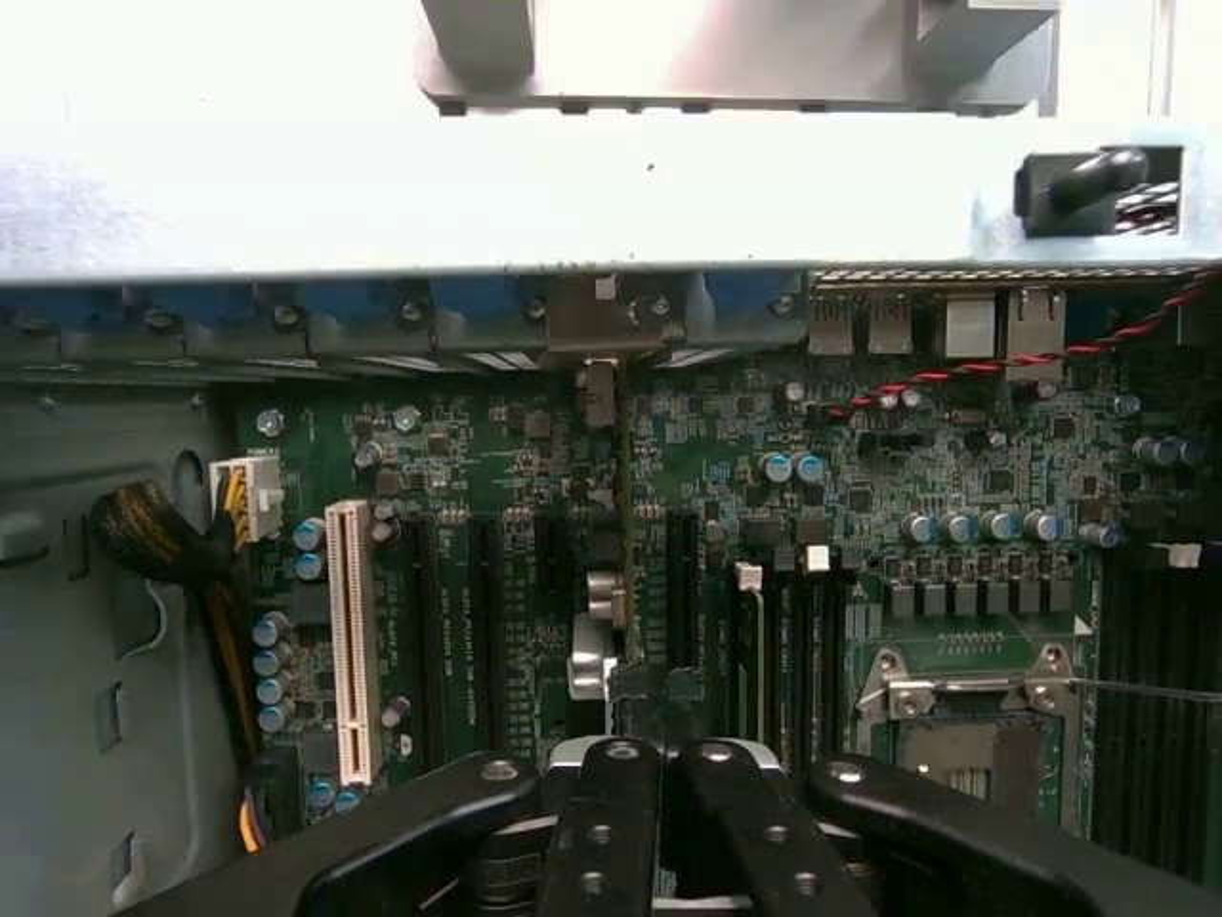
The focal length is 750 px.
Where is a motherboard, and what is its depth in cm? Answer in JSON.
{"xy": [812, 549], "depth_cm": 22.2}
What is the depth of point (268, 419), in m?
0.229
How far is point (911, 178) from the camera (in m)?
0.084
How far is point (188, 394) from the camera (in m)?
0.216
